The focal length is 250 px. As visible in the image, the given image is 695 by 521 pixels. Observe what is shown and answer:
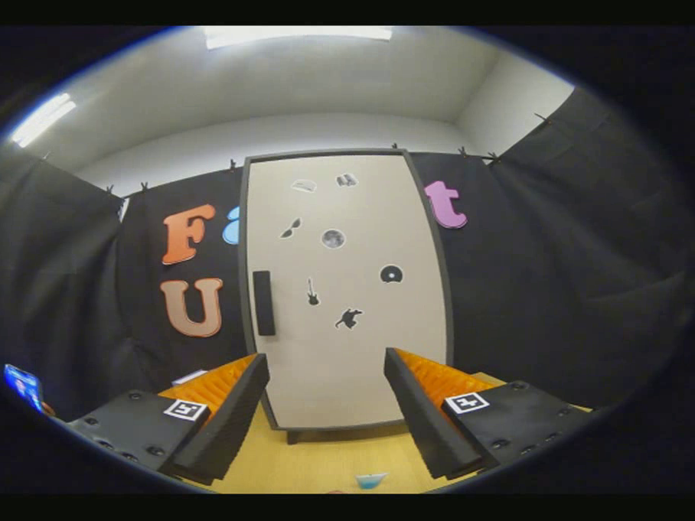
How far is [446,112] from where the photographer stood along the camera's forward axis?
7.031ft

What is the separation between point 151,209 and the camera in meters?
1.057

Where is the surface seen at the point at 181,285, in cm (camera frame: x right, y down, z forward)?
(-74.4, 12.6, 95.0)

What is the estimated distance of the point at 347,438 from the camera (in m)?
0.517

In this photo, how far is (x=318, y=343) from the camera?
472mm

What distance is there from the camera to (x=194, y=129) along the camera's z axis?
187.8 centimetres

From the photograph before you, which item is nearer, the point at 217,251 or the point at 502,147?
the point at 217,251

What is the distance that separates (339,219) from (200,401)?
1.620 ft

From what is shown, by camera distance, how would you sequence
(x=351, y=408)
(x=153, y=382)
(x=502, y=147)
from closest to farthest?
(x=351, y=408) → (x=153, y=382) → (x=502, y=147)

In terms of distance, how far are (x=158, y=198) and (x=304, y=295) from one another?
4.084 ft

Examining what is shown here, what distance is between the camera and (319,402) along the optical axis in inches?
17.41

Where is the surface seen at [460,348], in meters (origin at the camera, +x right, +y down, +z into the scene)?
(0.497, 0.424, 0.943)

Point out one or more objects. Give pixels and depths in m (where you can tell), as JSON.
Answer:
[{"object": "tall cabinet", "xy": [347, 291], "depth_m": 0.501}, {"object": "lit screen", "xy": [23, 385]}, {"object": "dark vertical handle", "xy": [263, 302], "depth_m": 0.465}, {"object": "wooden table", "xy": [332, 459]}]

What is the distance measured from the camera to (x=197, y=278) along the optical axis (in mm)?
966

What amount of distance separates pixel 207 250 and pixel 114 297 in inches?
24.33

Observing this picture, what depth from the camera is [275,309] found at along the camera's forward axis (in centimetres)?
48.1

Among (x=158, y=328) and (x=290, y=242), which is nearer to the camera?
(x=290, y=242)

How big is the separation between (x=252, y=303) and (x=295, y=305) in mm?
90
